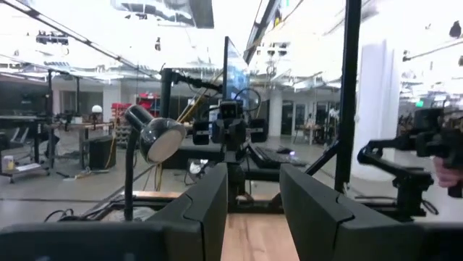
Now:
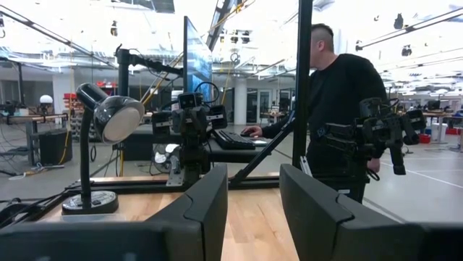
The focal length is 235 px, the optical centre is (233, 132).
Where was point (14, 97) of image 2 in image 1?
[71, 106]
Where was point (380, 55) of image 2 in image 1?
[431, 66]
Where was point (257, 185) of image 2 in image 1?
hidden
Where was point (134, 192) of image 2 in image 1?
hidden
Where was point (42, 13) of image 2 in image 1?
[98, 32]
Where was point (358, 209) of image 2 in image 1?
on the gripper
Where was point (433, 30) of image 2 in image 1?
out of view
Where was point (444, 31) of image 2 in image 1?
out of view
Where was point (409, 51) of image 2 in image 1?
out of view
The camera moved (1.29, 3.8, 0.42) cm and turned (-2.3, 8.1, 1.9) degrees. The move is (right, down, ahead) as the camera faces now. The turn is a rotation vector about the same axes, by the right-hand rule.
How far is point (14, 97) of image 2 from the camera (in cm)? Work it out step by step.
Same point in image 1: (71, 106)
Lens distortion: small
With the camera's turn undone = (71, 106) rotated by (2.3, -8.1, -1.9) degrees = (14, 99)
Parallax in y = 99 - 97 = 2 px, too small to triangulate
Depth ~ 383.6 cm
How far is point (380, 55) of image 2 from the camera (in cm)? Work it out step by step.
Same point in image 1: (431, 66)
Lens distortion: small
With the camera's turn undone = (431, 66) rotated by (2.3, -8.1, -1.9) degrees = (380, 57)
Parallax in y = 57 - 55 = 2 px, too small to triangulate
Depth ~ 385.1 cm
